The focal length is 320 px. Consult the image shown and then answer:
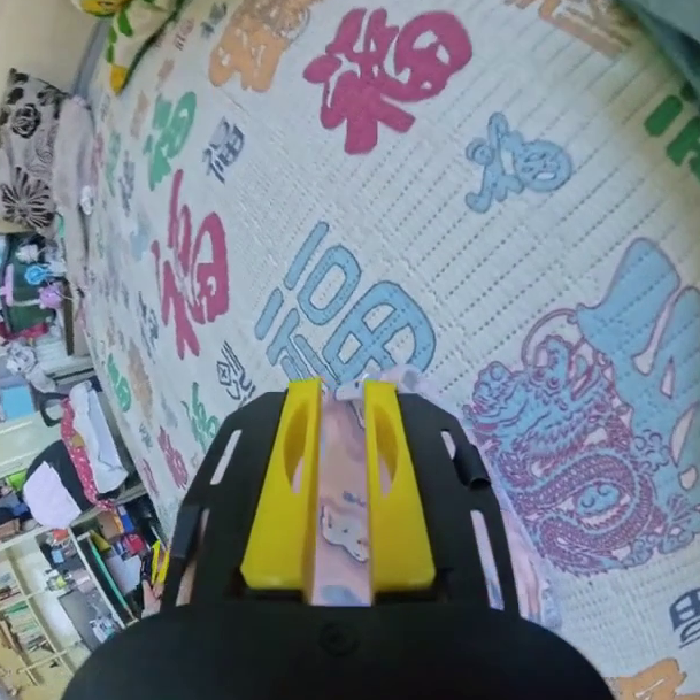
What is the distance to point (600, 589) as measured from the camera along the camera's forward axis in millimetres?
124

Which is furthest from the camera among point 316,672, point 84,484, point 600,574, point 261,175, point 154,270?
point 84,484

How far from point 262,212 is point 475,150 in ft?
0.550

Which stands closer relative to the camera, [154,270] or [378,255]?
[378,255]

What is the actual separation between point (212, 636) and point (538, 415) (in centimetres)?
16.4

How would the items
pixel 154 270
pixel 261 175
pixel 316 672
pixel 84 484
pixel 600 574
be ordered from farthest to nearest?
pixel 84 484 > pixel 154 270 > pixel 261 175 > pixel 600 574 > pixel 316 672

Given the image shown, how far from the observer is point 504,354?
15.6cm

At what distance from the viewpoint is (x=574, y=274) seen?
129 millimetres

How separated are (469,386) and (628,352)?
0.085 m

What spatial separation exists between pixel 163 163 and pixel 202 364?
0.273 m

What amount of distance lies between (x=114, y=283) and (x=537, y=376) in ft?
2.469

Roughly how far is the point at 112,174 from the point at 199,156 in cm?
41.8

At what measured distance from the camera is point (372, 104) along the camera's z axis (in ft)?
0.574

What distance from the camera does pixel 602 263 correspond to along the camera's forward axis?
12.0cm

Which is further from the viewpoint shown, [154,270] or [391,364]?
[154,270]

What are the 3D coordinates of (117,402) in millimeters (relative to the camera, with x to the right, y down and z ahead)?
(-649, 130, 759)

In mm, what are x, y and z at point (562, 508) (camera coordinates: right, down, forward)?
(119, 84, 142)

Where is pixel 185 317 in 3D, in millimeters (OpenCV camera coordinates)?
(-196, -42, 360)

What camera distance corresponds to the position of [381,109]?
17.3 centimetres

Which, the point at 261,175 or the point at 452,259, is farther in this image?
the point at 261,175

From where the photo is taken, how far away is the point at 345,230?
0.667 feet

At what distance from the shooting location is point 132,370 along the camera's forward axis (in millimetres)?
591

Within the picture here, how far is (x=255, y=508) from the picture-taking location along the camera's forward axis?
0.223 ft
